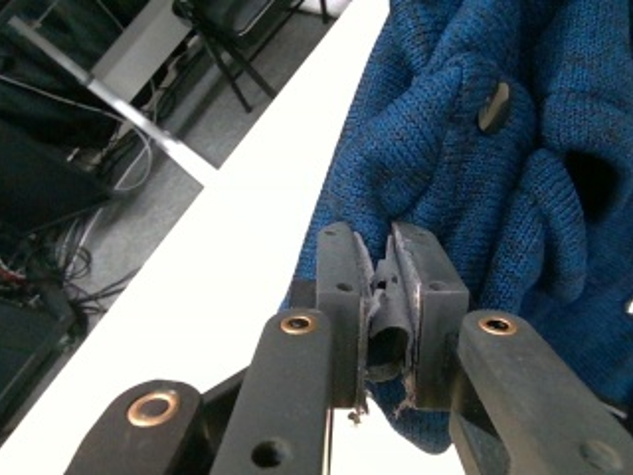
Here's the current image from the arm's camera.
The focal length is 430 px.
- Estimate the camera's range to pixel (400, 216). (Unit: cm)
= 10.9
- Of the two, pixel (287, 426) and pixel (175, 337), which is closest to the camera?
= pixel (287, 426)
- I need to know which is nearer the camera, pixel (198, 190) or pixel (477, 46).
= pixel (477, 46)
- Between pixel (252, 139) and pixel (277, 62), which is further from where the shot was taken?
= pixel (277, 62)
- What distance is there between pixel (287, 426) and pixel (477, 46)? (Unit: cm)
= 9.3
- Distance of pixel (198, 190) relative to pixel (277, 62)? (Unit: cm)
= 57.2
- Kindly provide the distance between pixel (252, 139) and pixel (400, 216). (Unit: cm)
= 31.4
